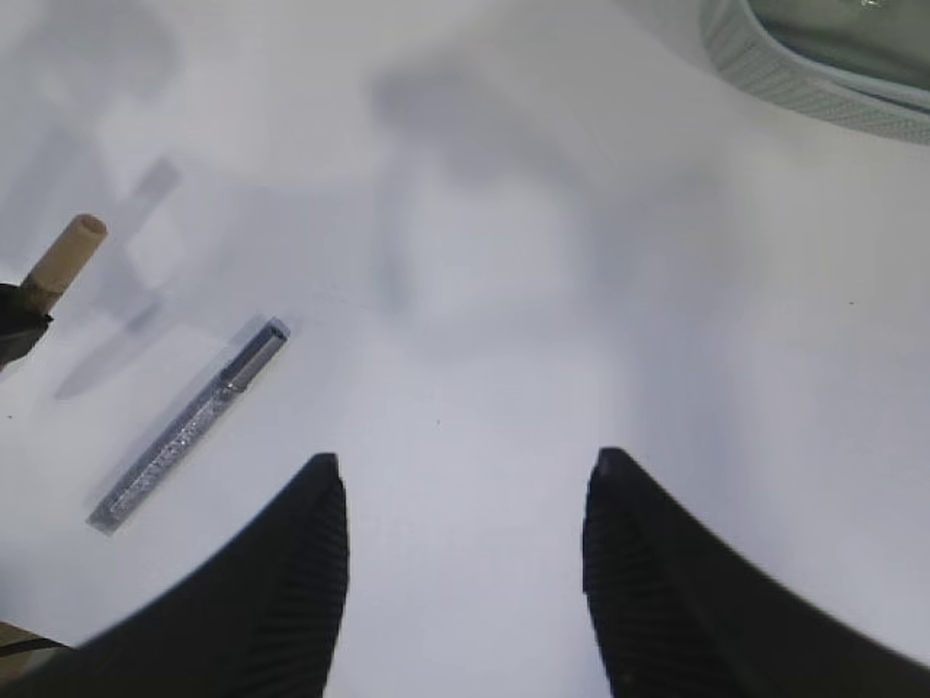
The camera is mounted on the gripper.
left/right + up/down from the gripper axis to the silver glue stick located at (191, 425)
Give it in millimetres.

In the end effector's frame, pointing the fingers straight at the silver glue stick located at (191, 425) calls for a shift of 123 millimetres to the left and 109 millimetres down.

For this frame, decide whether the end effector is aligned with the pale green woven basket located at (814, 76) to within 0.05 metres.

nope

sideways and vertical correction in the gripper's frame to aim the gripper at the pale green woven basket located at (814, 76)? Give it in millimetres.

Move the gripper 116 millimetres to the right and 49 millimetres up.

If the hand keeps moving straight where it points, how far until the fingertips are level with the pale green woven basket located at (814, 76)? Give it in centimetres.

It's 14.0 centimetres.

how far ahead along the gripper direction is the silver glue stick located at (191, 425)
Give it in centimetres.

Around 18.8 centimetres to go.

